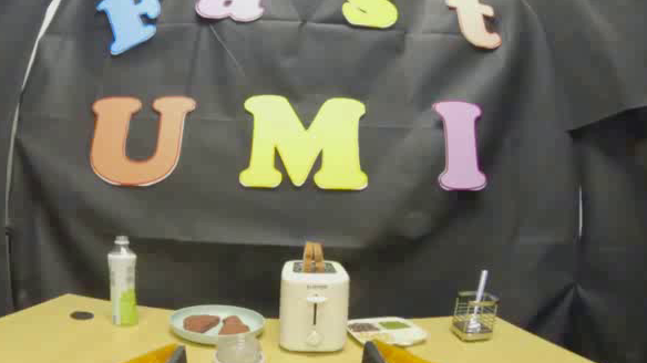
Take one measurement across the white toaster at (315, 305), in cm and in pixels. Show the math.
Physical size ~ 11.5 cm
Edges: (280, 305), (346, 306)
Size in the image = sqrt((346 - 280)**2 + (306 - 305)**2) = 66 px
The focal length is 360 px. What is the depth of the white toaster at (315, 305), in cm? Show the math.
Distance = focal length * physical size / size in the image = 360 * 11.5 / 66 = 62.7 cm
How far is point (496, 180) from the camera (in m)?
0.885
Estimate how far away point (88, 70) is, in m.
0.899
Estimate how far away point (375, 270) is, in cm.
86.3
